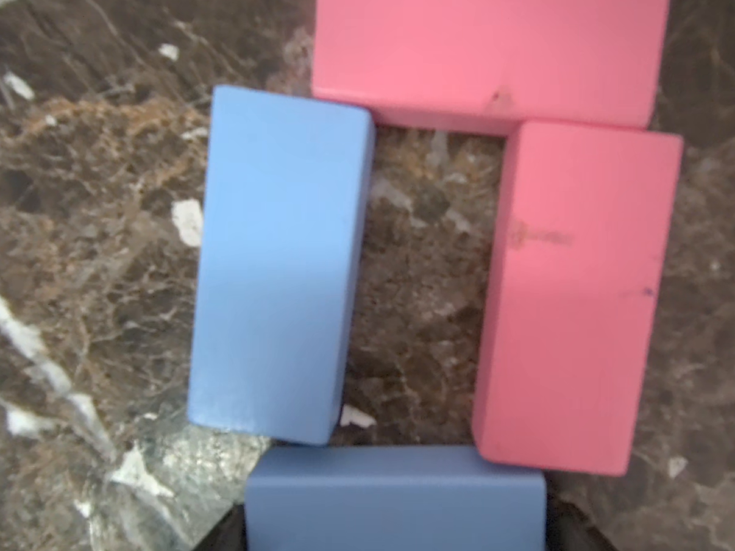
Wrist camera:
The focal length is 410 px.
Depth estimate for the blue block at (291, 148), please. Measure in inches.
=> Roughly 2.9 in.
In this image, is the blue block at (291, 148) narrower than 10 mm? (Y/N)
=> N
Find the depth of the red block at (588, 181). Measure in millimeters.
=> The depth is 74 mm.
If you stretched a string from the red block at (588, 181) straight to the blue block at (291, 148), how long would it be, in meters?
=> Looks like 0.054 m.
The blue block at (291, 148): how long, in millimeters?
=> 60 mm or so.
